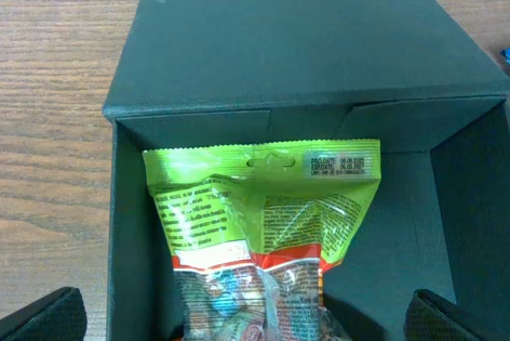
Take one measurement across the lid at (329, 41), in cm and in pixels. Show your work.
Actual size ≈ 19.7 cm
Edges: (122, 54), (465, 33)
Apparent size = √((465 − 122)² + (54 − 33)²) = 344 px
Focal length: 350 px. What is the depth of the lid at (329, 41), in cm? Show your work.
Distance from the camera = focal length × actual size ÷ apparent size = 350 × 19.7 ÷ 344 = 20.0 cm
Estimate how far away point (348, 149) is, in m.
0.21
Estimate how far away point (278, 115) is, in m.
0.18
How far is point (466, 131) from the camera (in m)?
0.20
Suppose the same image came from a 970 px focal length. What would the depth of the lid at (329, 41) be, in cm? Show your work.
Distance from the camera = focal length × actual size ÷ apparent size = 970 × 19.7 ÷ 344 = 55.5 cm
